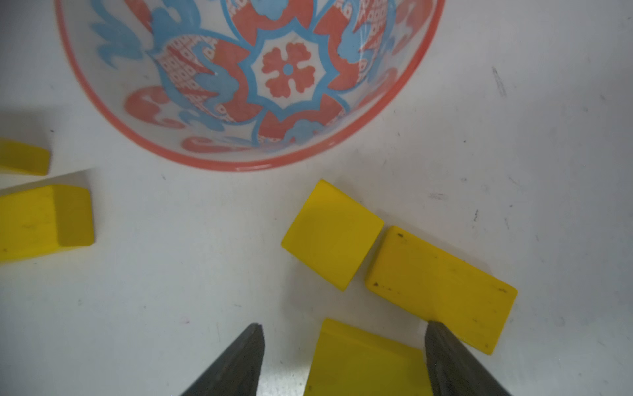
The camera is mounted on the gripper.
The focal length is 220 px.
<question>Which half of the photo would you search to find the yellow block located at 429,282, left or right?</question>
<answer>right</answer>
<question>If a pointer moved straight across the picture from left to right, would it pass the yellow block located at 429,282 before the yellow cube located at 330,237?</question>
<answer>no</answer>
